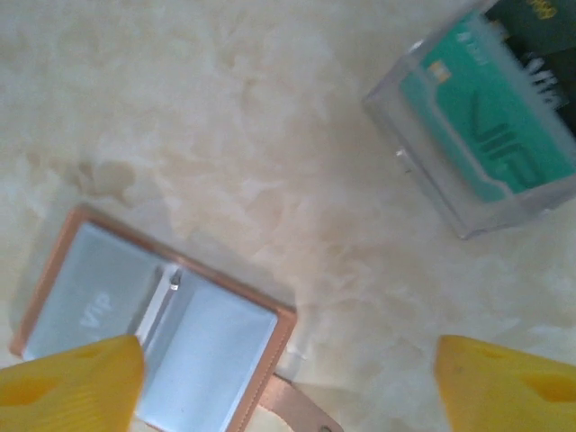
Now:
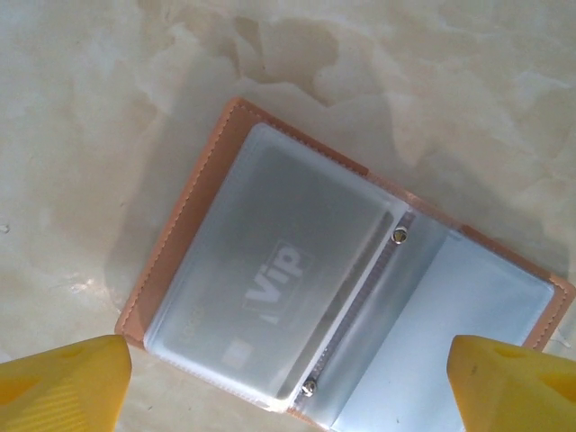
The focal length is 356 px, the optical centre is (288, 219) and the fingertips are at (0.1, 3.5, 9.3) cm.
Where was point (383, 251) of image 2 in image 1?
[166, 294]
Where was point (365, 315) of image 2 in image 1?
[154, 336]
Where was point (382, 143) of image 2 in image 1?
[164, 227]
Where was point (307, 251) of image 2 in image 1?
[113, 295]
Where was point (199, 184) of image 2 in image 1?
[56, 258]
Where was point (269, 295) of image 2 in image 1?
[92, 322]
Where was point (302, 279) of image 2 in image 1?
[111, 312]
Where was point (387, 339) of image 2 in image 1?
[169, 353]
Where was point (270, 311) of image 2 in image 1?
[93, 333]
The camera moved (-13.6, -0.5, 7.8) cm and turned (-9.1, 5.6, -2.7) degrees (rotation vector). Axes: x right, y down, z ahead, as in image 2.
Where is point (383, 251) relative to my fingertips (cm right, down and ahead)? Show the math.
Same point in image 1: (166, 294)
Lens distortion: small
Without the rotation = (166, 294) rotated by (9.1, -5.6, 2.7) degrees = (126, 231)
Shift in x = 126 − 383 = -257 px
Pixels from centre = 126 − 288 = -162 px
Depth = (focal length × move right − pixels from centre × move ahead) / shift = (356 × (-13.6) − (-162) × 7.8) / (-257) = (-4841.6 − (-1263.6)) / (-257) = -3578 / (-257) = 13.9 cm
Right of the camera = (x − centre x) × depth / focal length = (383 − 288) × 13.9 / 356 = 3.7 cm
Down from the camera = (y − centre y) × depth / focal length = (251 − 219) × 13.9 / 356 = 1.2 cm
Offset = (right, down, depth) − fingertips = (3.7, 1.2, 13.9) − (0.1, 3.5, 9.3) = (3.6, -2.3, 4.6) cm
Would closing now pinch that exact spot? no
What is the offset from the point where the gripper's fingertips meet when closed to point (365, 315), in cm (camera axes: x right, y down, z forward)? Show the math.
Same point in image 1: (154, 336)
Lens distortion: small
Without the rotation = (154, 336) rotated by (9.1, -5.6, 2.7) degrees = (114, 272)
Shift in x = 114 − 365 = -251 px
Pixels from centre = 114 − 288 = -174 px
Depth = (focal length × move right − pixels from centre × move ahead) / shift = (356 × (-13.6) − (-174) × 7.8) / (-251) = (-4841.6 − (-1357.2)) / (-251) = -3484.4 / (-251) = 13.9 cm
Right of the camera = (x − centre x) × depth / focal length = (365 − 288) × 13.9 / 356 = 3.0 cm
Down from the camera = (y − centre y) × depth / focal length = (315 − 219) × 13.9 / 356 = 3.7 cm
Offset = (right, down, depth) − fingertips = (3.0, 3.7, 13.9) − (0.1, 3.5, 9.3) = (2.9, 0.2, 4.6) cm
Would closing now pinch that exact spot? no
